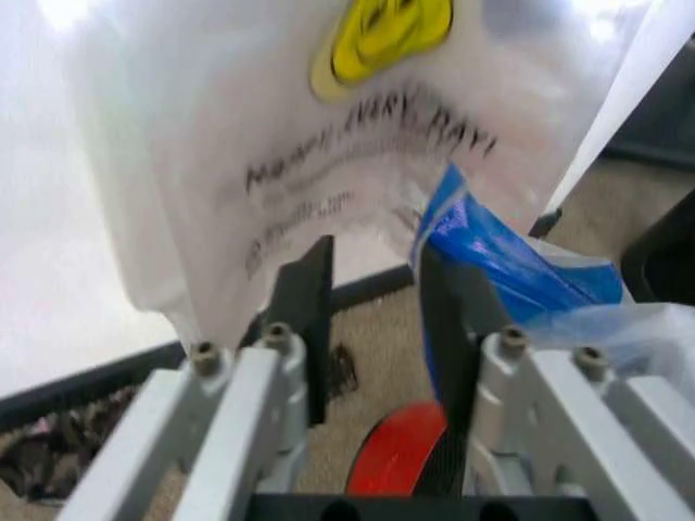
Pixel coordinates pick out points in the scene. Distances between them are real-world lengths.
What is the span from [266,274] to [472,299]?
217 mm

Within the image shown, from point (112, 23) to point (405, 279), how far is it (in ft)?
1.624

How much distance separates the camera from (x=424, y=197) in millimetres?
316

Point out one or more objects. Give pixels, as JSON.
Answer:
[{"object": "bag", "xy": [510, 267]}]

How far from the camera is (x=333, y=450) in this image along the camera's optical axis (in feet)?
1.490

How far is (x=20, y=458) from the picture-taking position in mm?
378

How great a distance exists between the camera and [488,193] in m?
0.286

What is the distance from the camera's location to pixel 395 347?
0.539 meters

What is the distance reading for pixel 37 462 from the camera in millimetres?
379

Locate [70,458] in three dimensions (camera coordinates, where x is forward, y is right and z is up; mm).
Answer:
(386, -304, -163)

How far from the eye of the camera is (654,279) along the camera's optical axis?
2.115 feet

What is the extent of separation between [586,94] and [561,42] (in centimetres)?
3.1

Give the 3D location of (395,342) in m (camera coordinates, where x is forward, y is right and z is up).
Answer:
(0.543, 0.078, -0.093)

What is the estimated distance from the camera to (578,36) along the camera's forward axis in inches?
8.05
